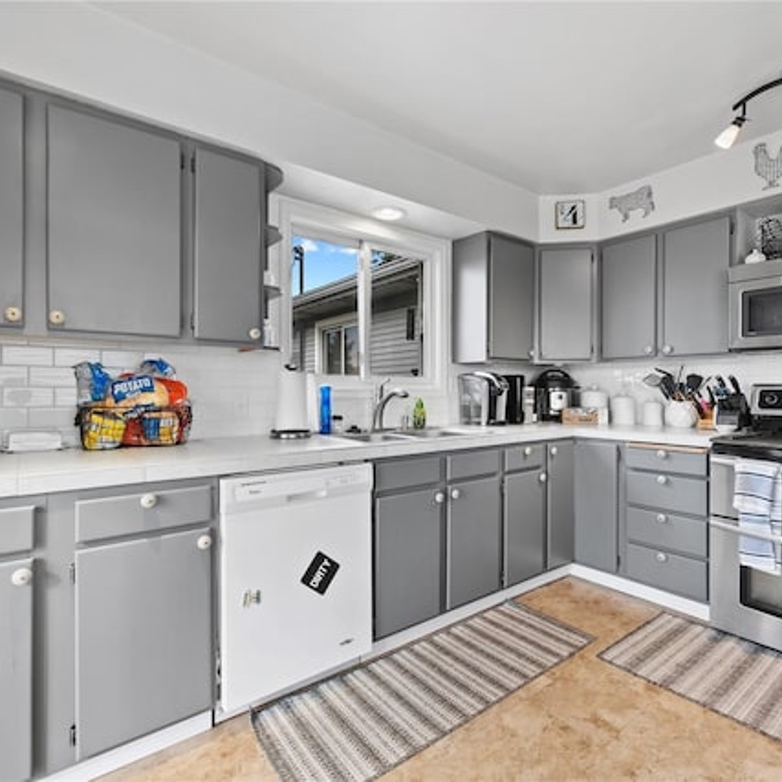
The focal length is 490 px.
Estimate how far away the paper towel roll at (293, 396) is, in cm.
235.7
